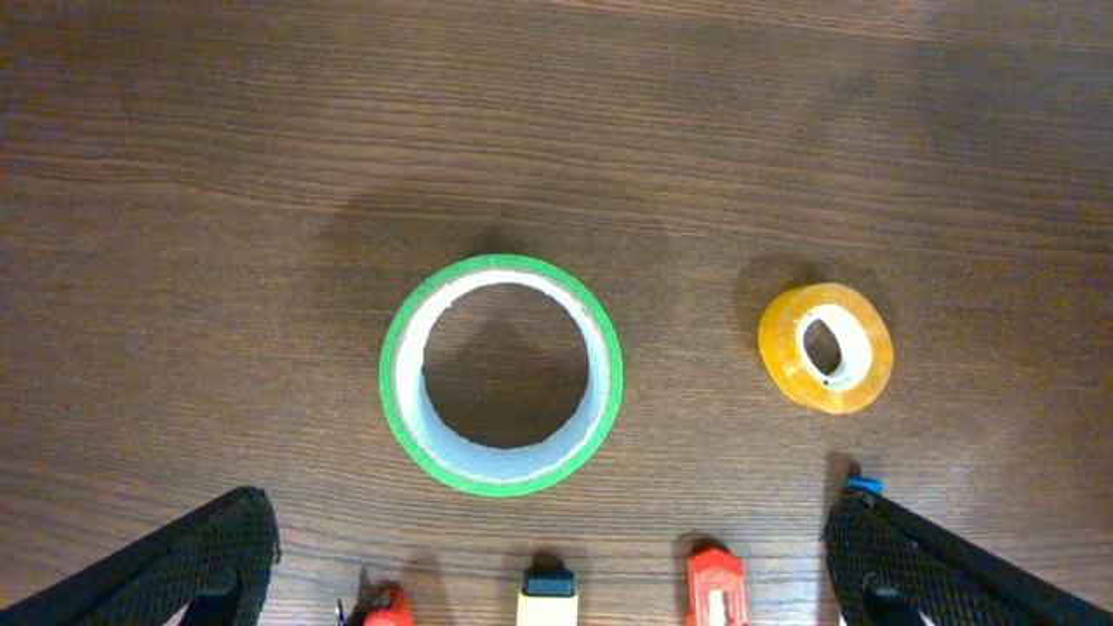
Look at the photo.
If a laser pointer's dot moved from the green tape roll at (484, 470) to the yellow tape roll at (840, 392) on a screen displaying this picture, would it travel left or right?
Right
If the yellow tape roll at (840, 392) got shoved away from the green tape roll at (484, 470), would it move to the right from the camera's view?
Yes
